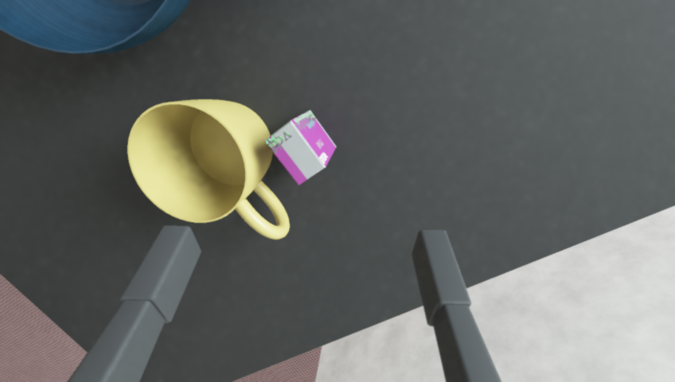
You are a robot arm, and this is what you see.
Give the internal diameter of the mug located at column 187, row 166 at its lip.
7.7 cm

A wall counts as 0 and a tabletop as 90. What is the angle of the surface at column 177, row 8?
10°

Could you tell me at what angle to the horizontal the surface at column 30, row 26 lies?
74°

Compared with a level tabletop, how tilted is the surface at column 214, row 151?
0°

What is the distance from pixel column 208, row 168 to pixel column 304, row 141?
12.0 cm

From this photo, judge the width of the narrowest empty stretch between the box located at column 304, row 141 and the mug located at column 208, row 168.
1.4 cm

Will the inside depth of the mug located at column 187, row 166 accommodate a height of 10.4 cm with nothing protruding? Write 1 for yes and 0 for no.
0

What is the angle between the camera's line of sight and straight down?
22°

